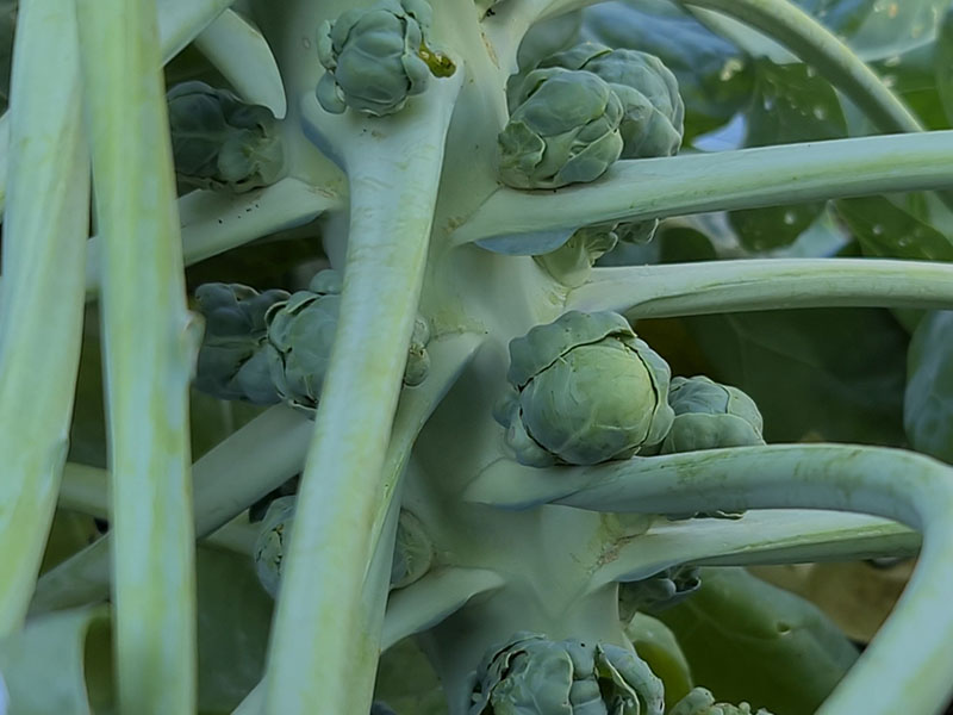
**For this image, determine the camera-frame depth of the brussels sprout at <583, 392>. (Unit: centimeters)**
about 33.9 centimeters

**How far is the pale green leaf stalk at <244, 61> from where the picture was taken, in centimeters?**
about 42.4 centimeters

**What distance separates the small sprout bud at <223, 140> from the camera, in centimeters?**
about 36.6 centimeters

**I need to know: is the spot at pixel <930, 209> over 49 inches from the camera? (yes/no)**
no

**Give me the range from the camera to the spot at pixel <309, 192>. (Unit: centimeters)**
about 36.8 centimeters

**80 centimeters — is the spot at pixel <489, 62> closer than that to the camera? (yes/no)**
yes

